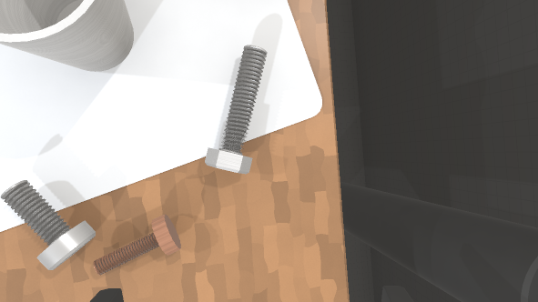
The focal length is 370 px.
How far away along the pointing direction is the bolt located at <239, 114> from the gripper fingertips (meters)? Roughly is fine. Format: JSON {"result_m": 0.13}
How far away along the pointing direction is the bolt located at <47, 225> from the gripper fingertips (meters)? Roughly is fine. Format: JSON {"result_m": 0.08}
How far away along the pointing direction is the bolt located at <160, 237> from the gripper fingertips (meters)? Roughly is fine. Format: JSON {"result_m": 0.09}
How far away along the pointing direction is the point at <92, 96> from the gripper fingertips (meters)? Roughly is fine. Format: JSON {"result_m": 0.13}
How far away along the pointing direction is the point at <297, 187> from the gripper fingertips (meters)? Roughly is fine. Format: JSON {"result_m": 0.14}
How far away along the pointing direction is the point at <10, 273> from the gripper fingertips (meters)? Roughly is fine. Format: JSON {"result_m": 0.09}
